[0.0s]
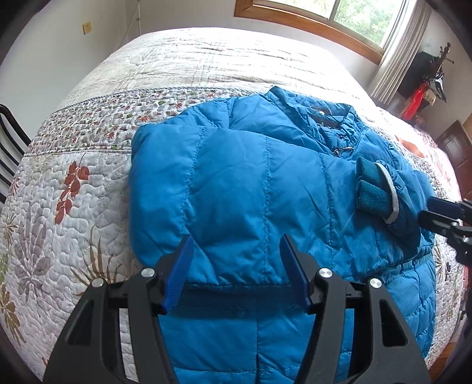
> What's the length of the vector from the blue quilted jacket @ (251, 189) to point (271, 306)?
Approximately 10.3 cm
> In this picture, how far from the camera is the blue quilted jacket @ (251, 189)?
Approximately 14.8 cm
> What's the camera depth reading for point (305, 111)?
Approximately 24.4 cm
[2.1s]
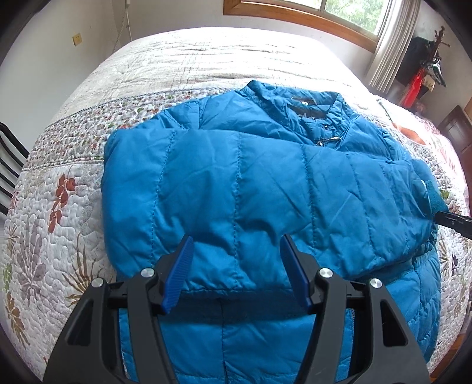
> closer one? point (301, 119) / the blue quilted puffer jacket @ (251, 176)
The blue quilted puffer jacket @ (251, 176)
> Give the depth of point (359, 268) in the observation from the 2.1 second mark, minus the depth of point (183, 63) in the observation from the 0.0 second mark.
-23.1 cm
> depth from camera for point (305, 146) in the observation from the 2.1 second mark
Approximately 17.6 cm
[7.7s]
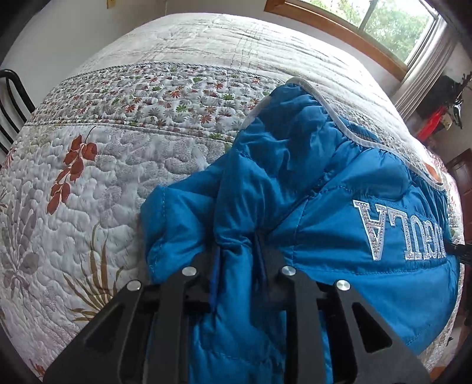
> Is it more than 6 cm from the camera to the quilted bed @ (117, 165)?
Yes
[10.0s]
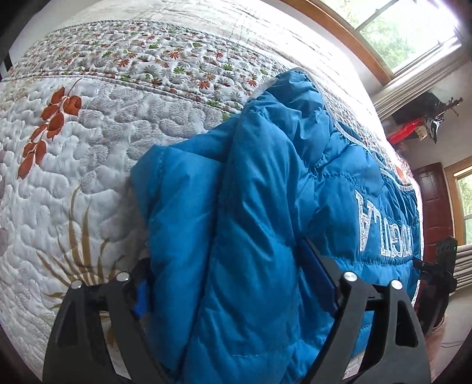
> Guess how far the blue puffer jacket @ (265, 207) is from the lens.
Approximately 8.5 cm
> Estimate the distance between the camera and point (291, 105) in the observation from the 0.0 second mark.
Approximately 24.7 cm
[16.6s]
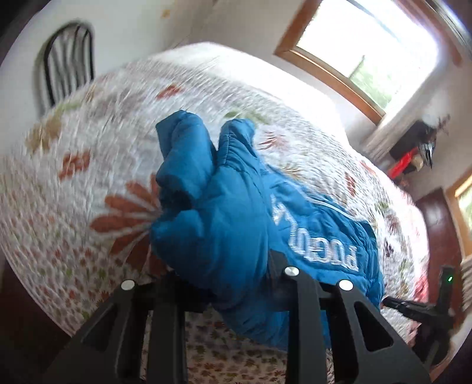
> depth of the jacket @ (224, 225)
Approximately 7.6 cm
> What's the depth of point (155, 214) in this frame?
Approximately 24.6 cm
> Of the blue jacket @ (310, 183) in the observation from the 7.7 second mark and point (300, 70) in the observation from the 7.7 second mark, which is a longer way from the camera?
Point (300, 70) in the observation from the 7.7 second mark
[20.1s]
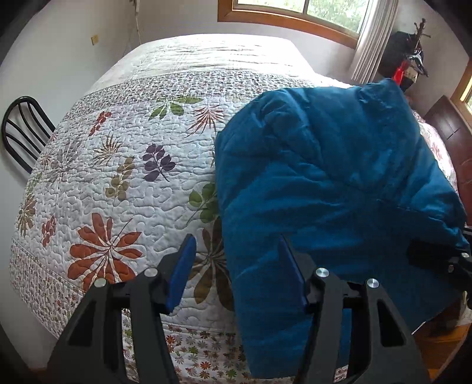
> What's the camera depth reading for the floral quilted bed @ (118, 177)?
Approximately 29.1 cm
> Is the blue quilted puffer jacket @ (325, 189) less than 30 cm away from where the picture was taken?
Yes
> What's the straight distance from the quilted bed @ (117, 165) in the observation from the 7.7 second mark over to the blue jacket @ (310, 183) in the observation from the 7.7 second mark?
Approximately 17.2 cm
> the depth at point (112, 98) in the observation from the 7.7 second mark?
Approximately 18.5 cm
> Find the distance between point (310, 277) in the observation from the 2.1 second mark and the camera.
Approximately 7.3 cm
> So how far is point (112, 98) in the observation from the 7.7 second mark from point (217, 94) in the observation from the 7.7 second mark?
Approximately 15.4 cm
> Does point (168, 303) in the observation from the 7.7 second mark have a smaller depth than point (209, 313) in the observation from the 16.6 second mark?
Yes
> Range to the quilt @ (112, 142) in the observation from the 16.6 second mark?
Approximately 28.3 cm
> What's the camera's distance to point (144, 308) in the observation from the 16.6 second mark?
Approximately 6.4 cm
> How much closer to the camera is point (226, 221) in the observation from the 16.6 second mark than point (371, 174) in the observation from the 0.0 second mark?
8.6 cm
